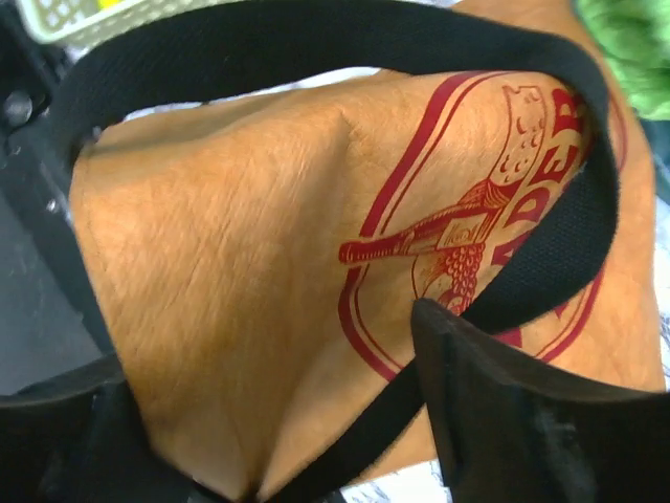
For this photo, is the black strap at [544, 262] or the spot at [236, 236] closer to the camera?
the spot at [236, 236]

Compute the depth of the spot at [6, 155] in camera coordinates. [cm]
42.6 cm

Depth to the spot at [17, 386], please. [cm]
46.4 cm

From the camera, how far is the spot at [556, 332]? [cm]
16.5 cm

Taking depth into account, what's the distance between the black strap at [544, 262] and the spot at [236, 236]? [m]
0.115 m

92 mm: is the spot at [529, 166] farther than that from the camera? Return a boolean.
true

